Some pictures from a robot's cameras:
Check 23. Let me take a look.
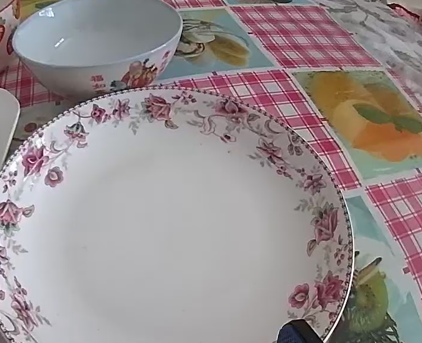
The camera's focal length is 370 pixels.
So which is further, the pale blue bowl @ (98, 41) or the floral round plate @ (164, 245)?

The more distant is the pale blue bowl.

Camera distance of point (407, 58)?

Maybe 359 millimeters.

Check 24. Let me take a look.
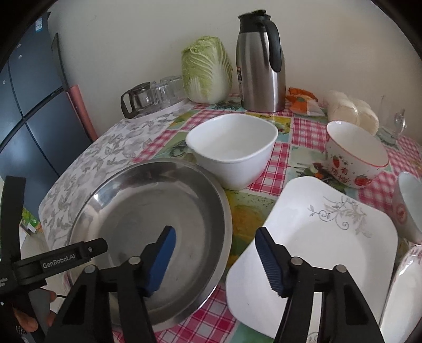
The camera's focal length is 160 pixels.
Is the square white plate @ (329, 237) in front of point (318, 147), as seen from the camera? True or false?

true

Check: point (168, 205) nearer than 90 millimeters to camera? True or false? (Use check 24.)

false

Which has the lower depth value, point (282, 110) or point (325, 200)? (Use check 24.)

Looks like point (325, 200).

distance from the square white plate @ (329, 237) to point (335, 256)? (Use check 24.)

That's roughly 23 millimeters.

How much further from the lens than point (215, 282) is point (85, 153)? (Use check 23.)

The gap is 36 millimeters.

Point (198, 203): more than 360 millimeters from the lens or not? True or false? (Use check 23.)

false

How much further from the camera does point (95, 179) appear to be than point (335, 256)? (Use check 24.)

I'd say 173 millimeters.

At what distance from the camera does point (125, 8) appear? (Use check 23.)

260 millimeters, roughly.

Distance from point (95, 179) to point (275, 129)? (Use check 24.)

~366 millimeters

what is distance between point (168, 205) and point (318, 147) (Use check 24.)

Best guess: 271 millimeters.

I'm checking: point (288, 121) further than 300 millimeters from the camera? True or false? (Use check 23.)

false

